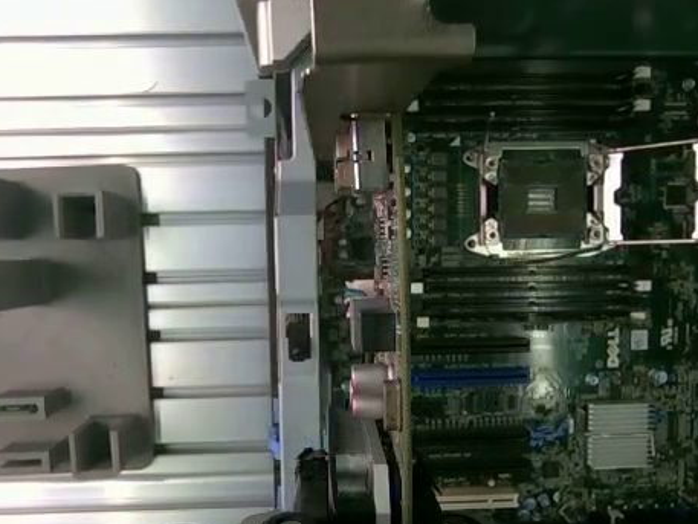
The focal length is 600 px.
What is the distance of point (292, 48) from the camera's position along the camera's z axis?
0.809 feet

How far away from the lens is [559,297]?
401 mm

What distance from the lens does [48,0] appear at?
40.3 cm

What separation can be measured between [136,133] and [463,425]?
29.5 cm

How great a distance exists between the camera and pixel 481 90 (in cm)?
39.5

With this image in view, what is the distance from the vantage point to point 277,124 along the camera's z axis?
0.259 m

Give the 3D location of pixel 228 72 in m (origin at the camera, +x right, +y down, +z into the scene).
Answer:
(-0.081, -0.126, 0.408)

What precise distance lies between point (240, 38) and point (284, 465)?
288 millimetres

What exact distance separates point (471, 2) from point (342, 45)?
0.737 ft

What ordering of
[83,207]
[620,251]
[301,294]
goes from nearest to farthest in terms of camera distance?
[301,294] → [83,207] → [620,251]

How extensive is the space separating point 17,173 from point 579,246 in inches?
14.85

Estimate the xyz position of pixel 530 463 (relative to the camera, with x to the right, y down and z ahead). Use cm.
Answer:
(12.3, 13.7, 40.1)

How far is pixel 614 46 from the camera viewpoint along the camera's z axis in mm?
382

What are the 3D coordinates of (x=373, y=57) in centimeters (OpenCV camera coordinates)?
(0.4, -3.3, 10.0)

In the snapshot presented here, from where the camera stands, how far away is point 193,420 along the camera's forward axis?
0.410m

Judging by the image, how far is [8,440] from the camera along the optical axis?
1.295 feet

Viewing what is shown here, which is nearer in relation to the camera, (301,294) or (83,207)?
(301,294)

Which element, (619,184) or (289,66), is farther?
(619,184)

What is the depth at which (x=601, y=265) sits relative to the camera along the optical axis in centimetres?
40.1

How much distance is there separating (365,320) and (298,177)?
0.440 ft

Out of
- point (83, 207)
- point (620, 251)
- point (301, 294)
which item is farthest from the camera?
point (620, 251)

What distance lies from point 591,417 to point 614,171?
16.2cm
